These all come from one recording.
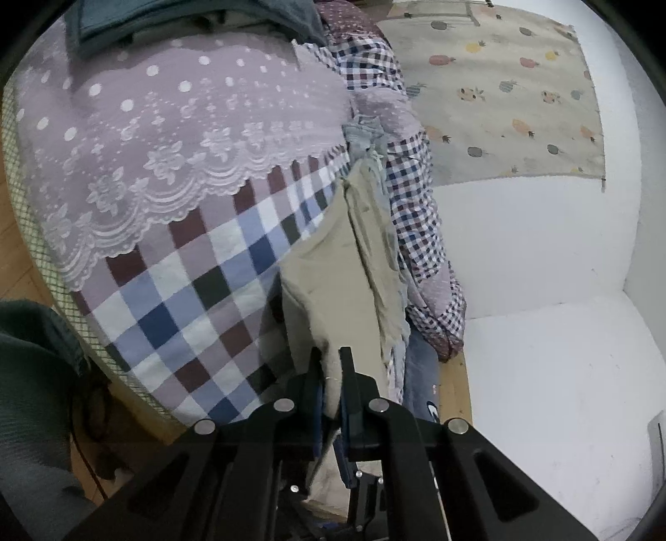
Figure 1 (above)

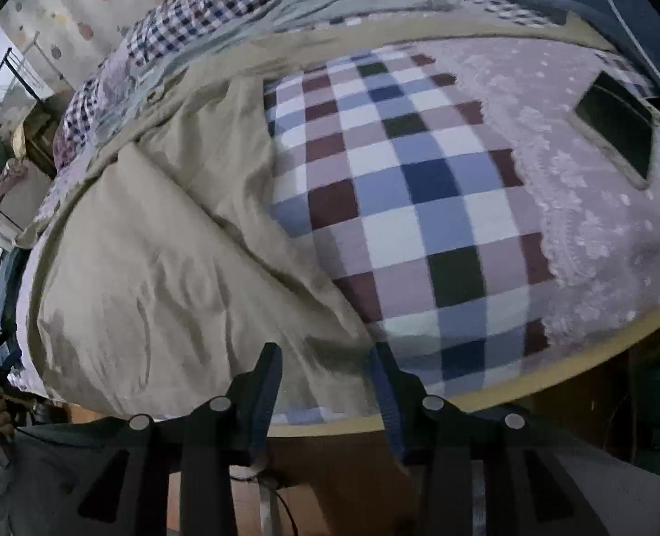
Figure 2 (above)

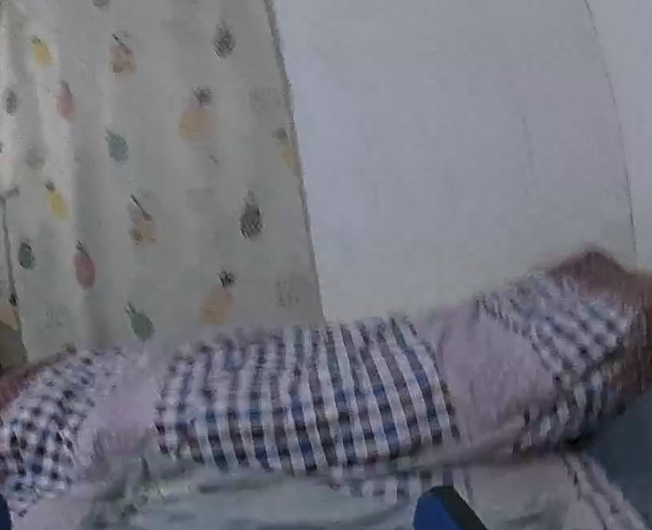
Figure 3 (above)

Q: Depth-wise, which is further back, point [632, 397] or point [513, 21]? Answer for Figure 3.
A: Point [513, 21]
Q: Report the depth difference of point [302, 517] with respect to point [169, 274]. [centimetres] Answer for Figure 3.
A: About -70.2 cm
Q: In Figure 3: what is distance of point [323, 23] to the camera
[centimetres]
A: About 143.7 cm
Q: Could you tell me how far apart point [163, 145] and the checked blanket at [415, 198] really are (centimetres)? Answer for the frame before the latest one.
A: About 23.6 cm
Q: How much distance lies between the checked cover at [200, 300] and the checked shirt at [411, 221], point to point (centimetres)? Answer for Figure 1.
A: About 98.6 cm
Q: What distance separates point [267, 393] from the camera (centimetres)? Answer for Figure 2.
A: About 9.0 cm
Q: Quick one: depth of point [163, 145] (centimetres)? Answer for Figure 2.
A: About 21.8 cm
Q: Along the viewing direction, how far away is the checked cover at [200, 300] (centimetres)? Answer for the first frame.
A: About 16.3 cm
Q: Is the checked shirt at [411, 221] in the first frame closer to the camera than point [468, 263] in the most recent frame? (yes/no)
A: Yes
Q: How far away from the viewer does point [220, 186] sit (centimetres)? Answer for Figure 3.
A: About 148.7 cm
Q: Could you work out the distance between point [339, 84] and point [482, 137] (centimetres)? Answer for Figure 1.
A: About 101.2 cm
